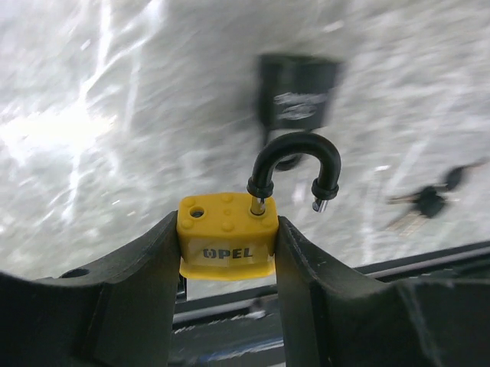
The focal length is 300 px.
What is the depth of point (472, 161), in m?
0.317
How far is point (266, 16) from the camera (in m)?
0.197
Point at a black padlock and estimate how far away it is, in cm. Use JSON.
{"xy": [298, 83], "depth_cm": 19.7}
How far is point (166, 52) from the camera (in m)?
0.192
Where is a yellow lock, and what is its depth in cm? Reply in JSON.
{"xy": [227, 242], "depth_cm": 12.6}
